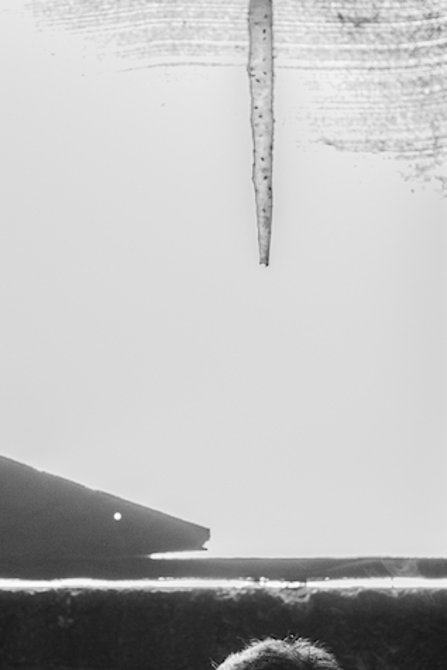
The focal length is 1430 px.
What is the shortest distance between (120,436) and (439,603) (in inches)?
27.1

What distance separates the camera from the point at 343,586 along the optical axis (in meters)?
2.67

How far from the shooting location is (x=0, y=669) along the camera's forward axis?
8.53ft

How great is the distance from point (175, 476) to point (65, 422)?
0.79 feet

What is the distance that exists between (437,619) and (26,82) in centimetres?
132

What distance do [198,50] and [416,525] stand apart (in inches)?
40.8

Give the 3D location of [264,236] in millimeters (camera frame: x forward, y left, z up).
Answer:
(2869, -80, 193)

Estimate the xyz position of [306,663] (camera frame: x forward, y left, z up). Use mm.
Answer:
(2080, -123, -482)

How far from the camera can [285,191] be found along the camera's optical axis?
290 cm

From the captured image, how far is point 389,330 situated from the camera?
9.37 ft

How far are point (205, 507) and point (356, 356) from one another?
0.42 metres

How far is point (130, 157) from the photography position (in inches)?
114

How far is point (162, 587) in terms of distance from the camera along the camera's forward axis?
8.71 ft

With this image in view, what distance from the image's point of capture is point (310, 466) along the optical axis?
2802mm

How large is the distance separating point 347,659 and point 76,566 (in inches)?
21.4

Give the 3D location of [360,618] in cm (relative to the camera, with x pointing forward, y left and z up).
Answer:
(262, -25, -52)

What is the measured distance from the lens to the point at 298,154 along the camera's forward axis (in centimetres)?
291

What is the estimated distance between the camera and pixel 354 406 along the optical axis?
112 inches
